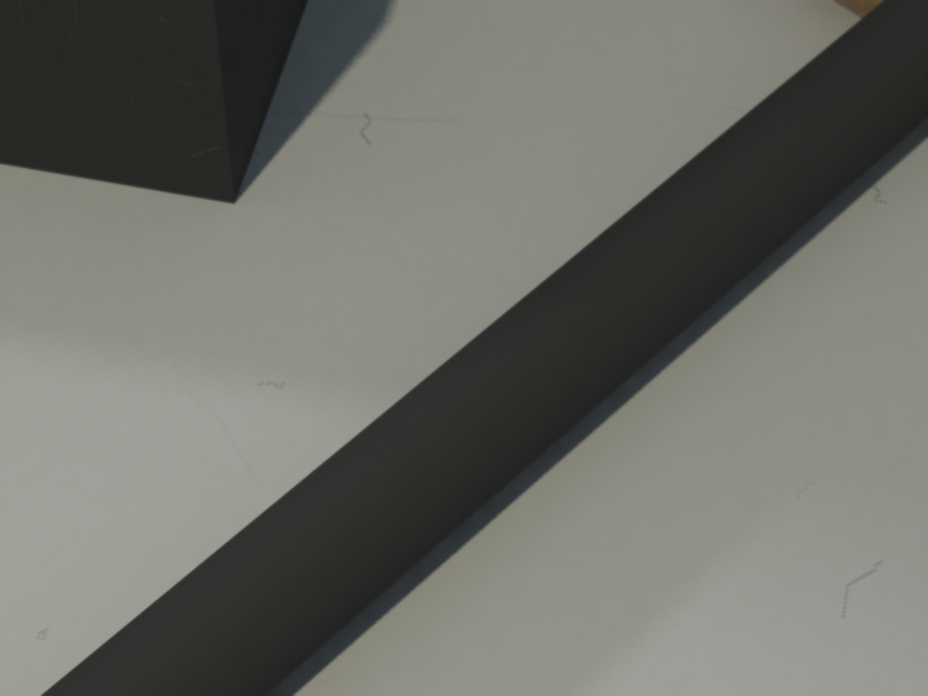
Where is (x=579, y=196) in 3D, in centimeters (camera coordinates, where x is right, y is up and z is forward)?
(2.4, 3.2, 48.3)

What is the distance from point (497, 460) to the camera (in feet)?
1.377

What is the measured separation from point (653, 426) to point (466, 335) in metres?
0.042

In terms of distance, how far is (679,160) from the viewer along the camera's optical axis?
0.490m

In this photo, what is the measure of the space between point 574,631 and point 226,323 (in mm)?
97

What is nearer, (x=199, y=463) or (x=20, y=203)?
(x=199, y=463)

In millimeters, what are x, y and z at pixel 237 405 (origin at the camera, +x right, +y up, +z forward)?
(-44, -11, 450)

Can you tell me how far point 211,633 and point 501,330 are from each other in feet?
0.270

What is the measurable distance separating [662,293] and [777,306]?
3.7cm

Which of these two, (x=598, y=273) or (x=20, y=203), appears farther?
(x=20, y=203)

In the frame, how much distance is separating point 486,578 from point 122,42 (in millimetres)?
126

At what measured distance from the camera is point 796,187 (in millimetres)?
458

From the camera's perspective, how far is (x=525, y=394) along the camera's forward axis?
42.3cm

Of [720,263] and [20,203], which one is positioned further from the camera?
[20,203]

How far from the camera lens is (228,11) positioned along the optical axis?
0.447 meters

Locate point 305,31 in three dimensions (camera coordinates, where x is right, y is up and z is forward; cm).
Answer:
(-3.5, 7.0, 51.2)

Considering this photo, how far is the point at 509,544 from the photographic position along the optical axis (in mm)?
431

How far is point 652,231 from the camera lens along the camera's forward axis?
44.4 cm

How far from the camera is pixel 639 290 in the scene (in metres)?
0.438

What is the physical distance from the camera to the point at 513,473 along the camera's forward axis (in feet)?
1.395

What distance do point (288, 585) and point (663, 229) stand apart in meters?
0.105
